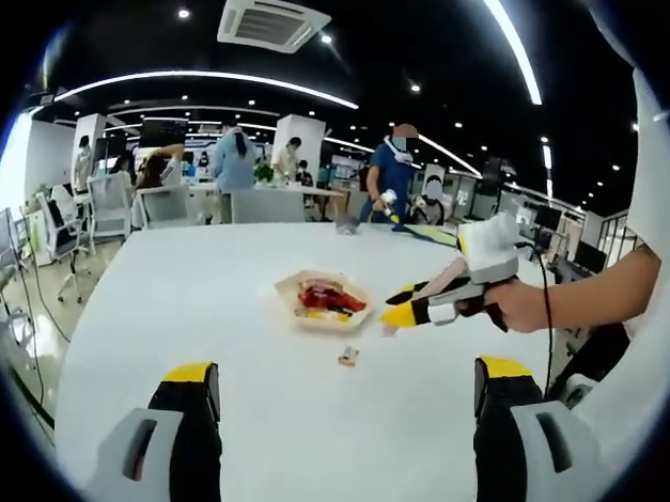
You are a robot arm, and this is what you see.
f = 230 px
The distance between the camera and the tray at (289, 285) comes out to 0.490 meters.
Of the two, the spot at (302, 114) and the candy at (349, 356), the one nearest the camera is the candy at (349, 356).
The segment joining the candy at (349, 356) and the tray at (289, 285) has a length of 0.221 meters.
The picture puts the spot at (403, 93) at a depth of 3.349 meters.
Seen from the camera, the spot at (283, 342) lies at a depth of 0.346 meters.
